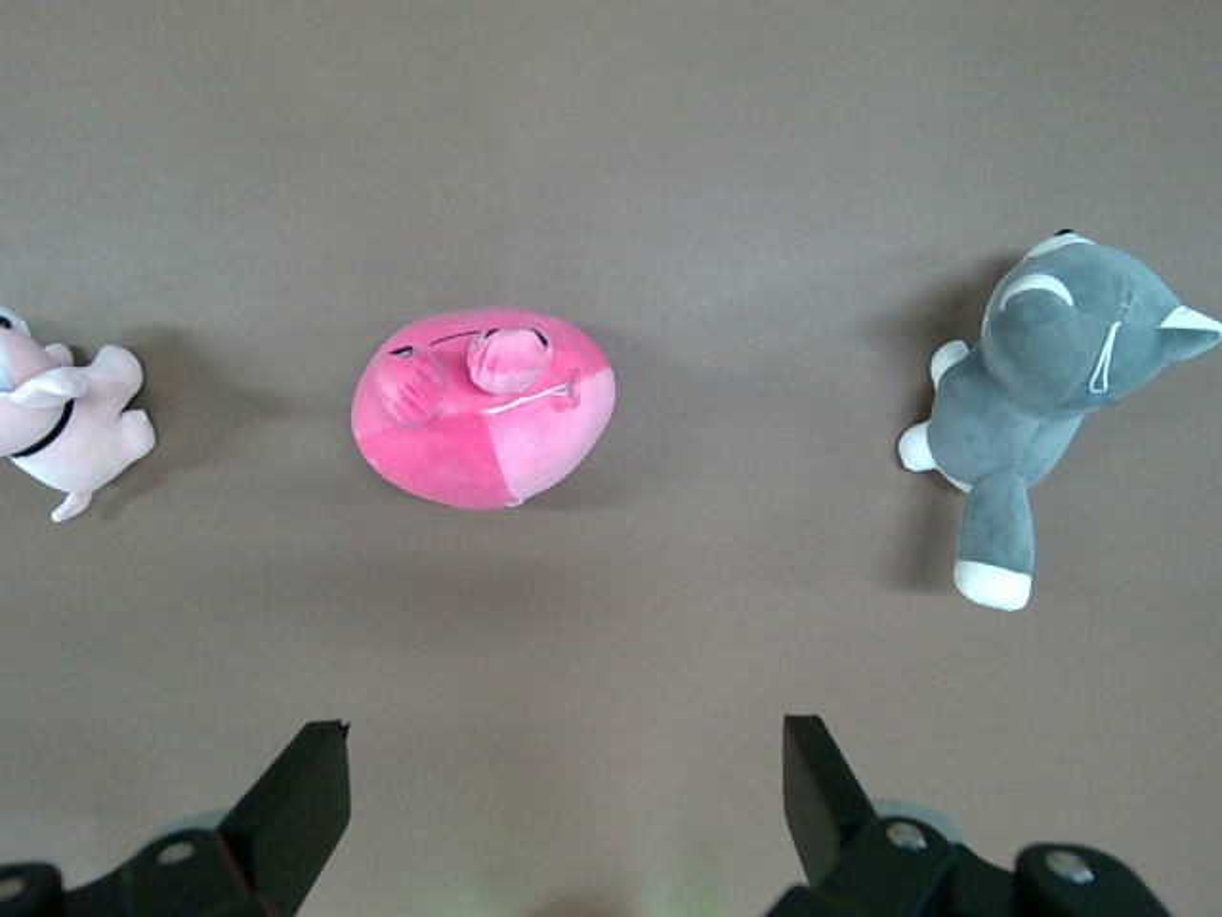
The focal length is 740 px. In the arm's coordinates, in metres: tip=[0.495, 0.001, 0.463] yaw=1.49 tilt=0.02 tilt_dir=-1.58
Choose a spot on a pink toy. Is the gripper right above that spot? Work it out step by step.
Pink toy: at (482, 405)
Going straight down, the gripper lands at: (610, 467)
Gap right in the image ≈ -0.077 m
Gap up in the image ≈ 0.059 m
Image right, in the arm's axes = (cos(yaw), sin(yaw)) = (cos(1.49), sin(1.49)) = (0.081, 0.997)
Image up, in the arm's axes = (-sin(yaw), cos(yaw)) = (-0.997, 0.081)
Move = gap right * image right + gap up * image up = -0.077 * (0.081, 0.997) + 0.059 * (-0.997, 0.081) = (-0.065, -0.072) m
Target = tip + move = (0.495, 0.001) + (-0.065, -0.072) = (0.430, -0.071) m
Distance to move = sqrt((-0.065)^2 + (-0.072)^2) = 0.097 m
Lined up (within 0.02 m)? 0.097 >= 0.02, so no
